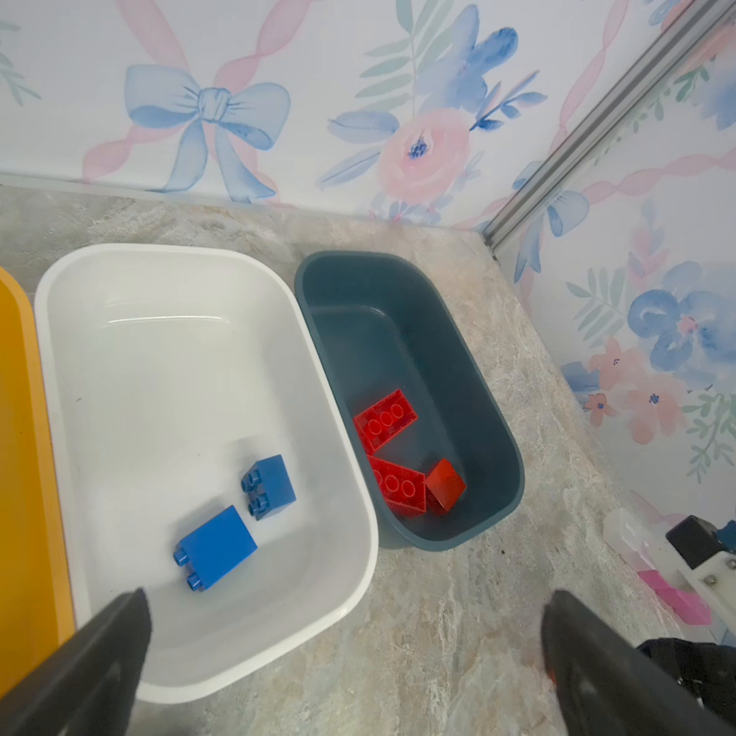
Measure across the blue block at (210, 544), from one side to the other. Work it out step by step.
True size ≈ 3.1 cm
Edge pixels: (199, 527), (229, 571)
Size in pixels = √((229 − 199)² + (571 − 527)²) = 53 px
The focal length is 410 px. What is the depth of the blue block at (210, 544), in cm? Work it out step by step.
Distance = focal length × true size ÷ size in pixels = 410 × 3.1 ÷ 53 = 24.0 cm
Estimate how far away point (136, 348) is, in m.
0.305
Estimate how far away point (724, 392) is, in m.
0.511
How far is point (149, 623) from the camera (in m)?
0.096
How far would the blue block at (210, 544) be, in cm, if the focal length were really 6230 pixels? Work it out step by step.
Distance = focal length × true size ÷ size in pixels = 6230 × 3.1 ÷ 53 = 364.4 cm
